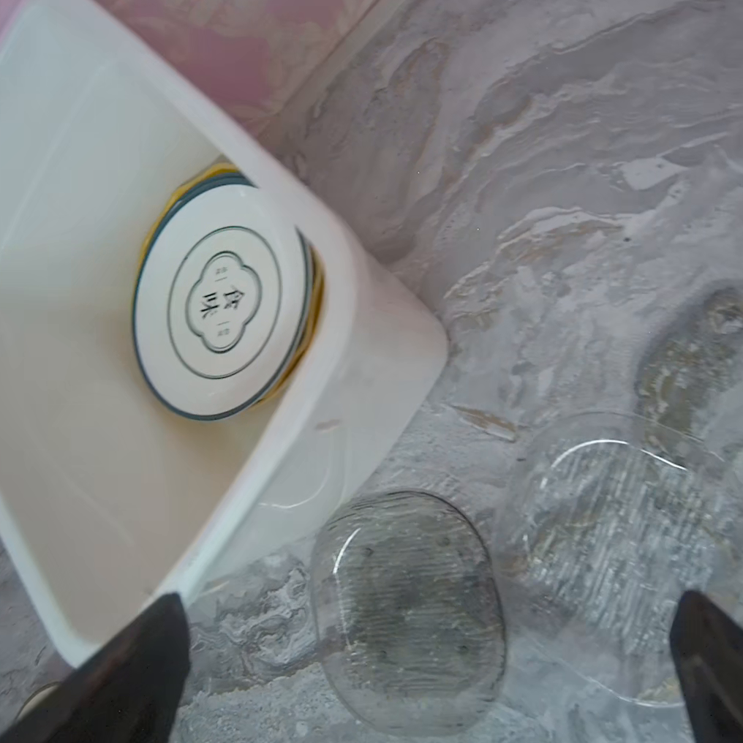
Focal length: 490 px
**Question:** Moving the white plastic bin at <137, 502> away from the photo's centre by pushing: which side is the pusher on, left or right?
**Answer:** right

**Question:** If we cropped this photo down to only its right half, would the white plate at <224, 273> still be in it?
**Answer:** no

